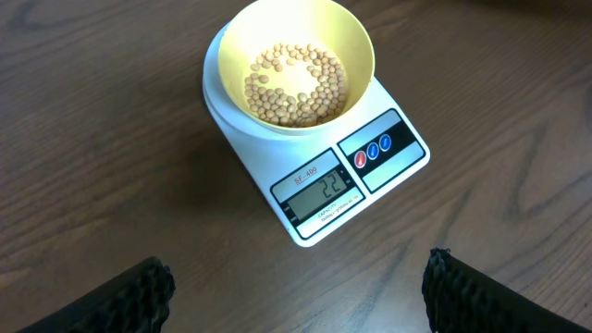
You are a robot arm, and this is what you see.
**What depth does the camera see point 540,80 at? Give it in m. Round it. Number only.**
0.32

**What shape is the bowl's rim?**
The bowl's rim is round.

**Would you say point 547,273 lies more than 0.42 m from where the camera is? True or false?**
False

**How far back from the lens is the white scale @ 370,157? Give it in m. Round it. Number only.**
0.28

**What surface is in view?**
A dark brown wood-grain surface

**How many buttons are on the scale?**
Three buttons

